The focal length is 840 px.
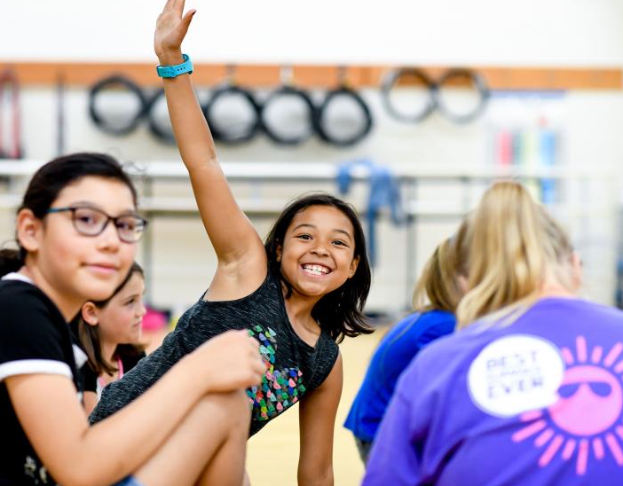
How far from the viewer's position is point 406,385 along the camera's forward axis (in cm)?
130

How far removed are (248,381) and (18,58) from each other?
6930 millimetres

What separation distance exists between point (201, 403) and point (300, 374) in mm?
559

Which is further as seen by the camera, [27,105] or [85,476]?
[27,105]

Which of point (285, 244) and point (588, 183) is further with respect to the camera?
point (588, 183)

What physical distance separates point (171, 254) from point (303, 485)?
5780 mm

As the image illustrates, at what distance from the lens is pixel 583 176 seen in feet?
23.9

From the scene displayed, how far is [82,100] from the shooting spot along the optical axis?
25.0 ft

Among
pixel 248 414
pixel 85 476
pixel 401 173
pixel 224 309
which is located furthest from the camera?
pixel 401 173

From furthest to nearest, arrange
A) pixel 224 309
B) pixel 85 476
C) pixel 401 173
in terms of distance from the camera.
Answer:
pixel 401 173 > pixel 224 309 > pixel 85 476

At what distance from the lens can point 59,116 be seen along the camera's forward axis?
7.48 m

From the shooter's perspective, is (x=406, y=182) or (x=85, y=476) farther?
(x=406, y=182)

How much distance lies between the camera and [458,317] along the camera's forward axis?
1392 mm

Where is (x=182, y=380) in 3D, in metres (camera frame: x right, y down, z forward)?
(-0.21, 0.22, 1.35)

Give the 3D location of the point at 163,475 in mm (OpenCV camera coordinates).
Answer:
(-234, 368, 1333)

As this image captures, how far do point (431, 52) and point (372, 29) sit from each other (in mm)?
584

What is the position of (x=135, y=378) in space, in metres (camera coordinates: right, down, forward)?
(-0.38, 0.29, 1.82)

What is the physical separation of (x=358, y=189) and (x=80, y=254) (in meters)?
6.27

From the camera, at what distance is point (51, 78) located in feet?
24.8

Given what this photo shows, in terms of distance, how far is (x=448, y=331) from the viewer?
2.11 m

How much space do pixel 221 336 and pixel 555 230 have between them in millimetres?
584

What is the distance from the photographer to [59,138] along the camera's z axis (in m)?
7.50

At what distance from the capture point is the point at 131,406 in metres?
1.33
